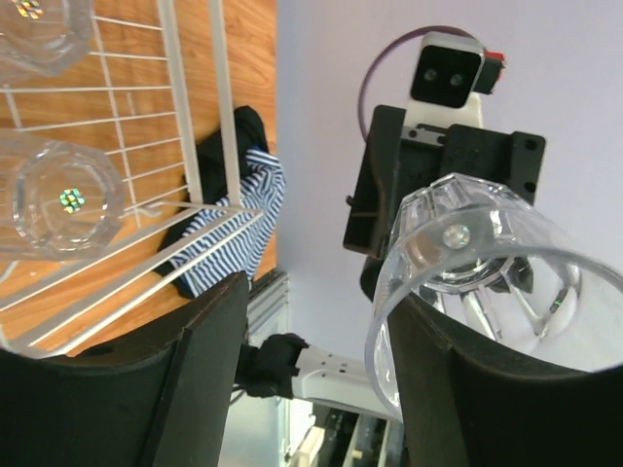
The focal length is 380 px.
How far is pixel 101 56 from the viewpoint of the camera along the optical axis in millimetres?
356

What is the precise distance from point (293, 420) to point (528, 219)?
40.16 inches

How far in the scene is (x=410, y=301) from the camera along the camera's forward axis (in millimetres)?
117

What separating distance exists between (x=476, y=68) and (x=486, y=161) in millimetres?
63

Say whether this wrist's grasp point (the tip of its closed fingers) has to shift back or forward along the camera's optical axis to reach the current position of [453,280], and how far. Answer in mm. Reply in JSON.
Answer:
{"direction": "forward", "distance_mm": 26}

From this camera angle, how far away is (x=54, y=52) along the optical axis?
186 mm

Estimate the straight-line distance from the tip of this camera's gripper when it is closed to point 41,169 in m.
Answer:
0.151

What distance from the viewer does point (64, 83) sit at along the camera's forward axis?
32.8cm

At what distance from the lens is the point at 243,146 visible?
0.559m

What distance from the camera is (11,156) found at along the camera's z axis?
18.6 centimetres

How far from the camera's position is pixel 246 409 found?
74.4 cm

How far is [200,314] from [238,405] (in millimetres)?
688

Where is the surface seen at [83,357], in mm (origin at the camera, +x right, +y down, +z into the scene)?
(-41, 21, 65)

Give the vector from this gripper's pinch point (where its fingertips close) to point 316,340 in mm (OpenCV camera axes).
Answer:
(-1, 229, 766)

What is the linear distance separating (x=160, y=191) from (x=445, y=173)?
34.1 centimetres

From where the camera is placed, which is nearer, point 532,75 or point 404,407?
point 404,407

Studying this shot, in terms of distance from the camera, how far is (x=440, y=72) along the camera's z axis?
263 mm

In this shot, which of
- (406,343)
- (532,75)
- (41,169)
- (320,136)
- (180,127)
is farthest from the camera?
(320,136)

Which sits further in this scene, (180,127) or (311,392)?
(311,392)

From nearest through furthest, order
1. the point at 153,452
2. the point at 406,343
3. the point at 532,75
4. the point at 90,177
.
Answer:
the point at 153,452 < the point at 406,343 < the point at 90,177 < the point at 532,75

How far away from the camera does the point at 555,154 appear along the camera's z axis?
0.676 metres

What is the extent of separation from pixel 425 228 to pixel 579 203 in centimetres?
70.3

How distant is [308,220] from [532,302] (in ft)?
2.304

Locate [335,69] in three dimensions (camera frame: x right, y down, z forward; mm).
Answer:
(36, -335, 758)

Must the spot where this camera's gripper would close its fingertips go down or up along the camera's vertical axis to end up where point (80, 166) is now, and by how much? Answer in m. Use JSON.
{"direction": "up", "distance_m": 0.057}

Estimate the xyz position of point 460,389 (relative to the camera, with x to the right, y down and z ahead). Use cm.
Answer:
(2.7, 2.8, 7.0)

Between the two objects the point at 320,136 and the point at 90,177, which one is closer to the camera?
the point at 90,177
